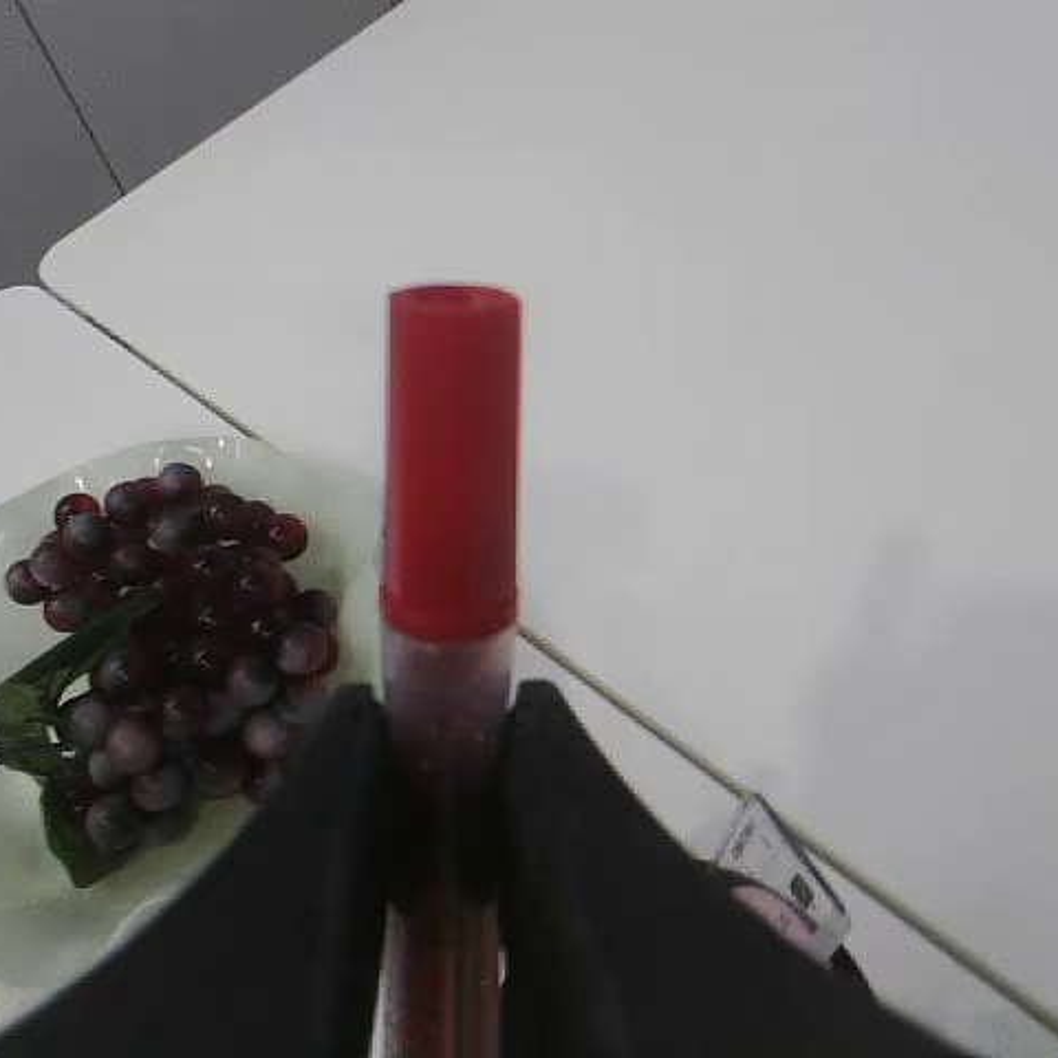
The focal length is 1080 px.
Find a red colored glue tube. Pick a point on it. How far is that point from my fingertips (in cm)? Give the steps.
Where the fingertips would meet: pixel (439, 714), depth ≈ 12.1 cm
Red colored glue tube: pixel (452, 402), depth ≈ 9.0 cm
Ahead = object depth - fingertip depth = 9.0 - 12.1 = -3.1 cm
Right of the fingertips ≈ 0.1 cm
Down from the fingertips ≈ -3.3 cm
Straight-line distance = √(ahead² + right² + down²) = √((-3.1)² + 0.1² + (-3.3)²) = 4.5 cm
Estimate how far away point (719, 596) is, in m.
0.42
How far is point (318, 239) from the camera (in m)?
0.65
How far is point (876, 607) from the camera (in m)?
0.40
